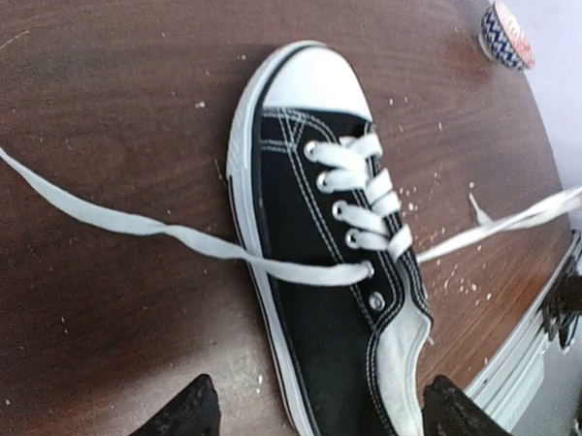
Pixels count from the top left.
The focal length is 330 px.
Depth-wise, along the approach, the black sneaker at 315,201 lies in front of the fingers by 8.7 cm.
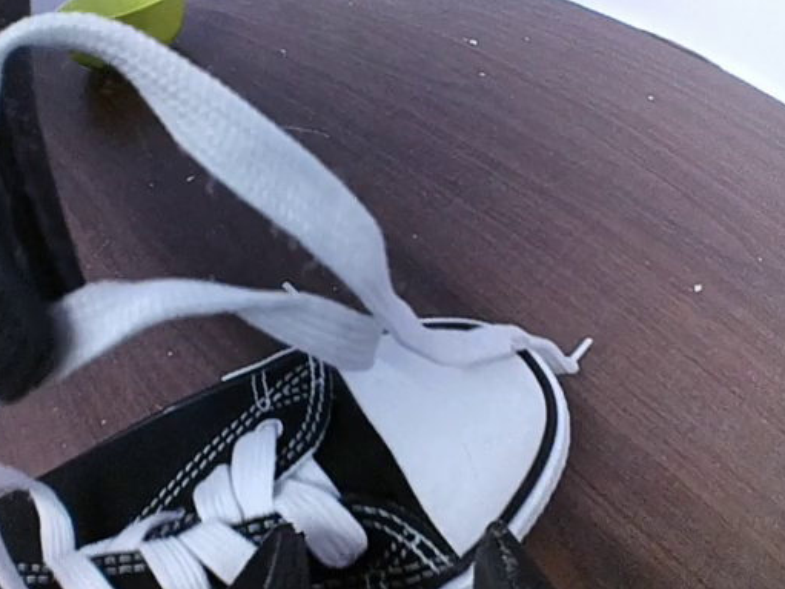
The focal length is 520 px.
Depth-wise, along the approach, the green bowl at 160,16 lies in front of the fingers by 30.4 cm.
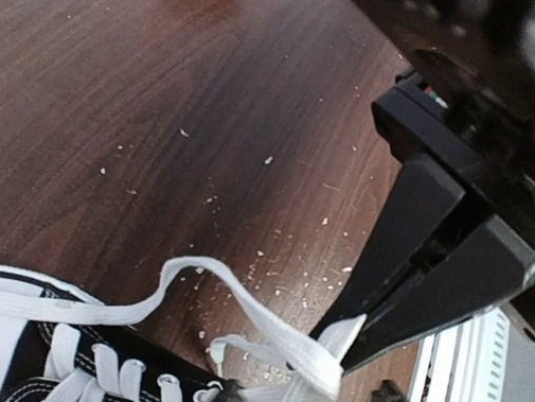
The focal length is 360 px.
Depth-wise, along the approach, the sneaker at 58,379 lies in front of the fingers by 1.3 cm.
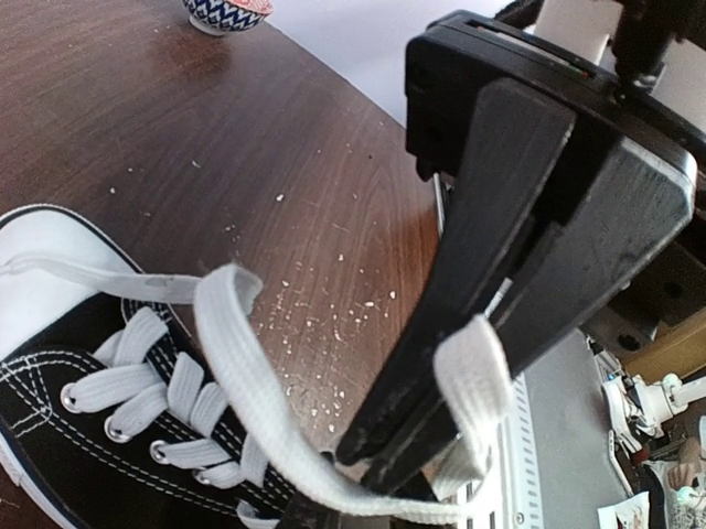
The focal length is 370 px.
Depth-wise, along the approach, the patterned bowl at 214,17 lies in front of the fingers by 31.9 cm.
